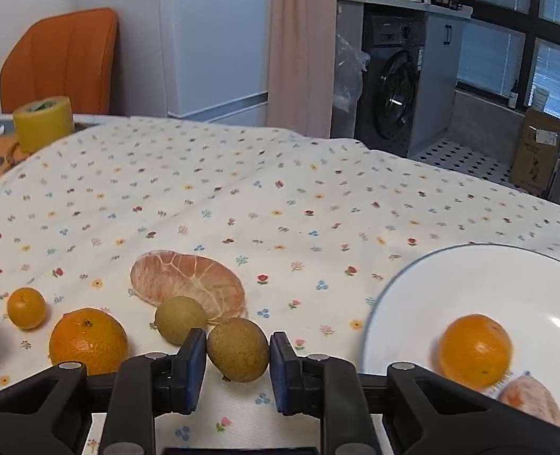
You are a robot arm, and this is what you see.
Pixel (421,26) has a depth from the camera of 66.1 inches.
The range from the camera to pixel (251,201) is 12.6 inches.
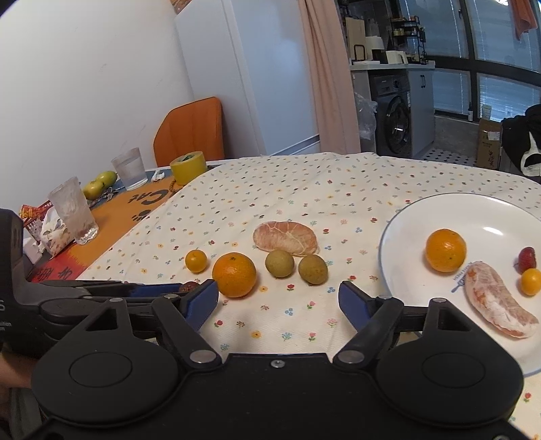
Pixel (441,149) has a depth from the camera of 85.1 inches.
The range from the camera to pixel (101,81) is 34.1 inches.
